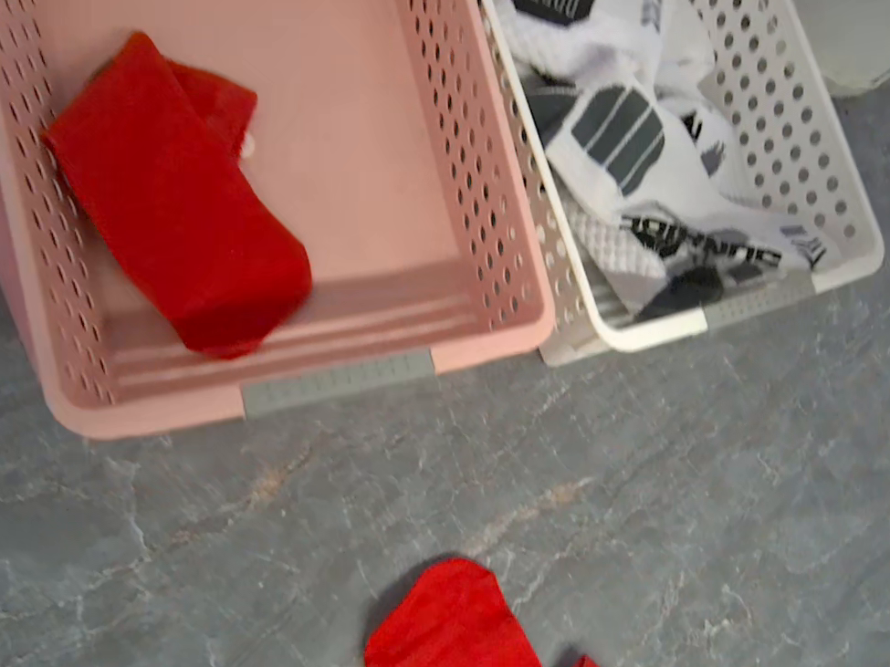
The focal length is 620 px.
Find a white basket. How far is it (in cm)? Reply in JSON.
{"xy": [765, 82], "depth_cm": 40.3}
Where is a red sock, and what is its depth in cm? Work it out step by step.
Location: (199, 242)
Opposite edges: (107, 247), (237, 164)
Size in pixels = sqrt((237 - 107)^2 + (247 - 164)^2) = 154 px
Physical size: about 7.4 cm
Distance from the camera = focal length * physical size / size in pixels = 620 * 7.4 / 154 = 29.8 cm
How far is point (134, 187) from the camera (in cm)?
29.0
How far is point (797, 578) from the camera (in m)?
0.407
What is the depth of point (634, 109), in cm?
33.3
